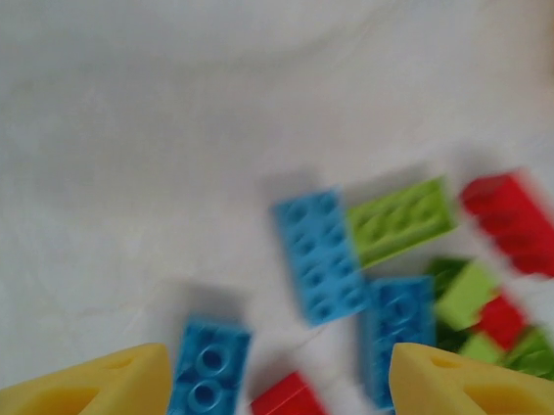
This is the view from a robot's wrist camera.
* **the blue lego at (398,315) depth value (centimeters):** 19
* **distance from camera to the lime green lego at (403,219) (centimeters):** 21
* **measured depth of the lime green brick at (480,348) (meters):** 0.19
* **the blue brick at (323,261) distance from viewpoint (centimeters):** 19
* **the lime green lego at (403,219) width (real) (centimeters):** 3
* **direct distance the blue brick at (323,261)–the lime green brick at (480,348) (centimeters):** 9
